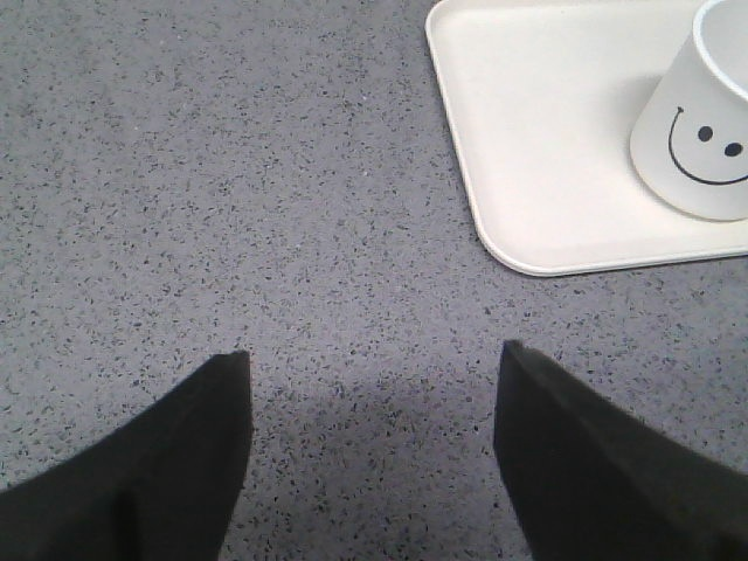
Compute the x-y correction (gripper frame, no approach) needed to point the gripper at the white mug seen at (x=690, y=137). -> The in-plane displacement from the gripper axis to the white mug seen at (x=690, y=137) amounts to 166 mm to the right and 25 mm up.
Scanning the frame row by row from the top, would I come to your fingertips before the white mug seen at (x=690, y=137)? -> No.
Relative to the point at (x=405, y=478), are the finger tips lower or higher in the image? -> In the image, the finger tips appear higher than the point at (x=405, y=478).
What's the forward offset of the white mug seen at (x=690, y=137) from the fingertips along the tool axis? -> The white mug seen at (x=690, y=137) is 203 mm ahead.
